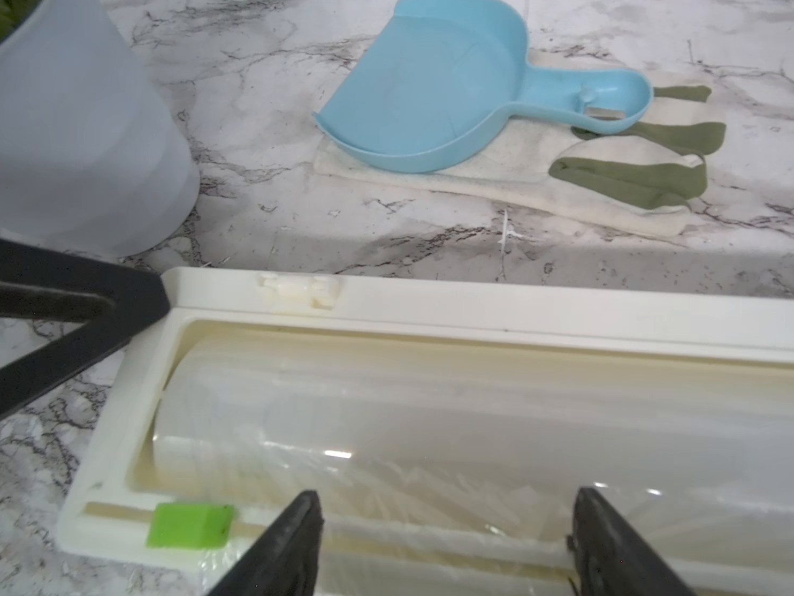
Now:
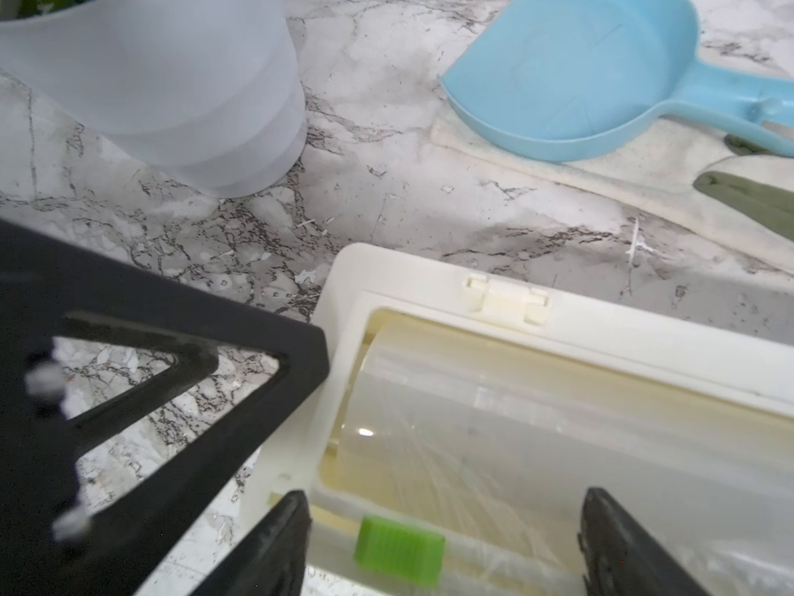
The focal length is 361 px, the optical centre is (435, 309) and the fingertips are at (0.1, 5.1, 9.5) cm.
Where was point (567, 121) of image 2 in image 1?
[435, 135]
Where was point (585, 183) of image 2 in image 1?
[453, 186]
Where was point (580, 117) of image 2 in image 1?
[446, 130]
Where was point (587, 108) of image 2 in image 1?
[451, 121]
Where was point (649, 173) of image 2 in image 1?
[510, 169]
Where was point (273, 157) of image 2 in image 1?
[162, 210]
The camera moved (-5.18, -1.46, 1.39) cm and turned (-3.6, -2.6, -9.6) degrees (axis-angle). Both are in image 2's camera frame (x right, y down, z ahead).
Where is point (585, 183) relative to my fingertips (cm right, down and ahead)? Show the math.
Same point in image 1: (453, 186)
Lens distortion: small
Corrected for the turn = (453, 186) rotated by (3.6, 2.6, 9.6) degrees = (493, 166)
Disparity in x = 493 - 585 = -92 px
Pixels from centre = 493 - 435 = 58 px
Depth = (focal length * move right - pixels from centre * move ahead) / disparity = (361 * (-5.18) - 58 * 1.39) / (-92) = (-1869.98 - 80.62) / (-92) = -1950.6 / (-92) = 21.2 cm
Right of the camera ~ 8.8 cm
Down from the camera ~ -6.9 cm
Offset = (right, down, depth) - fingertips = (8.8, -6.9, 21.2) - (0.1, 5.1, 9.5) = (8.7, -12.0, 11.7) cm
Would the fingertips close on that exact spot? no
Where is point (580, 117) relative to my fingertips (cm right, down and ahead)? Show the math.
Same point in image 1: (446, 130)
Lens distortion: small
Corrected for the turn = (446, 130) rotated by (3.6, 2.6, 9.6) degrees = (496, 106)
Disparity in x = 496 - 580 = -84 px
Pixels from centre = 496 - 435 = 61 px
Depth = (focal length * move right - pixels from centre * move ahead) / disparity = (361 * (-5.18) - 61 * 1.39) / (-84) = (-1869.98 - 84.79) / (-84) = -1954.77 / (-84) = 23.3 cm
Right of the camera ~ 9.3 cm
Down from the camera ~ -11.5 cm
Offset = (right, down, depth) - fingertips = (9.3, -11.5, 23.3) - (0.1, 5.1, 9.5) = (9.2, -16.6, 13.8) cm
Would the fingertips close on that exact spot? no
